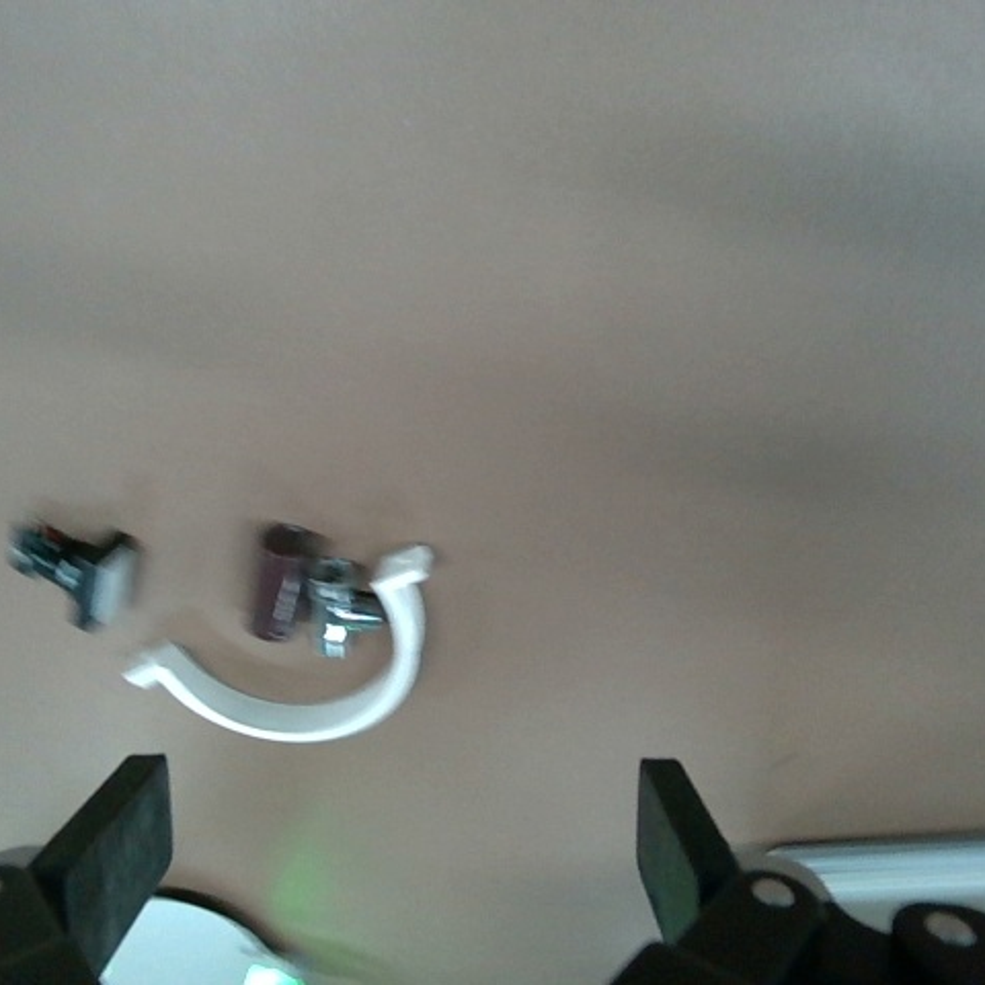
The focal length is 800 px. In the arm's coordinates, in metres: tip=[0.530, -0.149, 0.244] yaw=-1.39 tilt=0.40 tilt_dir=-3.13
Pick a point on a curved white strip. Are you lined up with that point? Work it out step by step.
Curved white strip: pixel (167, 665)
Where the gripper would land: (466, 387)
Error right in the image: about -0.180 m
Error up in the image: about -0.174 m
Image right, in the arm's axes = (cos(yaw), sin(yaw)) = (cos(-1.39), sin(-1.39)) = (0.180, -0.984)
Image up, in the arm's axes = (-sin(yaw), cos(yaw)) = (0.984, 0.180)
Move = error right * image right + error up * image up = -0.180 * (0.180, -0.984) + (-0.174) * (0.984, 0.180) = (-0.204, 0.146) m
Goal = tip + move = (0.530, -0.149) + (-0.204, 0.146) = (0.326, -0.003) m
Length of the move = sqrt((-0.204)^2 + 0.146^2) = 0.251 m
Lined up (within 0.02 m)? 0.251 >= 0.02, so no
